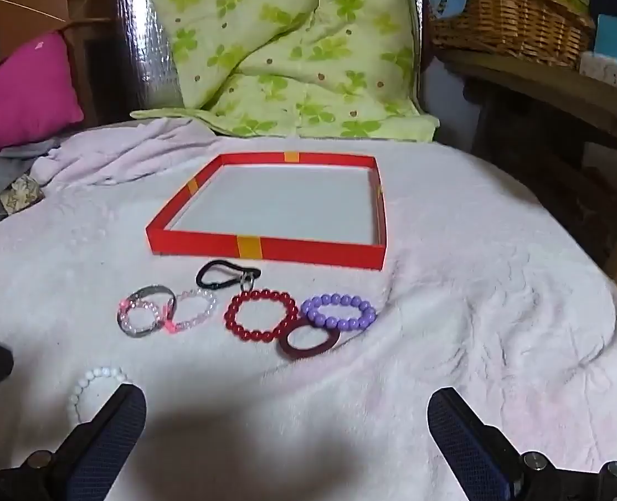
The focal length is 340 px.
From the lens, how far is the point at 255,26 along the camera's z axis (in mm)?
830

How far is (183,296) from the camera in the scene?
0.312 metres

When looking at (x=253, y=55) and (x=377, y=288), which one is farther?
(x=253, y=55)

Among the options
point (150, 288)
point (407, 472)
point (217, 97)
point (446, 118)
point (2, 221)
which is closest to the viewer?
point (407, 472)

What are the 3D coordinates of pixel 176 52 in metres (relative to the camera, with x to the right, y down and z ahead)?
(-0.403, -0.646, 0.898)

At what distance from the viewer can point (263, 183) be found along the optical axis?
0.511 m

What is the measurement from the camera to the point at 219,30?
2.782 ft

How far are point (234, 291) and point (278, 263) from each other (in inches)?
2.25

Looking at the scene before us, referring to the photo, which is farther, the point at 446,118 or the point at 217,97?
the point at 446,118

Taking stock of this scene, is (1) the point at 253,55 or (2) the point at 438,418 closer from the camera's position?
(2) the point at 438,418

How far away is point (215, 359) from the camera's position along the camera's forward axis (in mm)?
255

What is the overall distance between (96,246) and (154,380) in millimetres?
266

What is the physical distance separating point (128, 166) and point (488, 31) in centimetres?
83.9

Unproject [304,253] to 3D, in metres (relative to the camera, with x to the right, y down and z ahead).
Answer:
(-0.004, 0.003, 0.343)

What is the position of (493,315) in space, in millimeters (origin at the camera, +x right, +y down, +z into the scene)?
(181, 58, 291)

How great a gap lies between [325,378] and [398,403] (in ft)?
0.188

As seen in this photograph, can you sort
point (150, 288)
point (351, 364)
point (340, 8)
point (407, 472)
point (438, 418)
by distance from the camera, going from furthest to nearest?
point (340, 8) → point (150, 288) → point (351, 364) → point (407, 472) → point (438, 418)

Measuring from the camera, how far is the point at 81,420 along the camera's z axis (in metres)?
0.200

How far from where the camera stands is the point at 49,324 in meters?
0.280

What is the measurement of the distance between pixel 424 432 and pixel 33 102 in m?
1.089

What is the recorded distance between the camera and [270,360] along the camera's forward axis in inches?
10.01

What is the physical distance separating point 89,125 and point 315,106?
0.723m

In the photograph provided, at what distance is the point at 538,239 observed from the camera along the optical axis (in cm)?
41.2
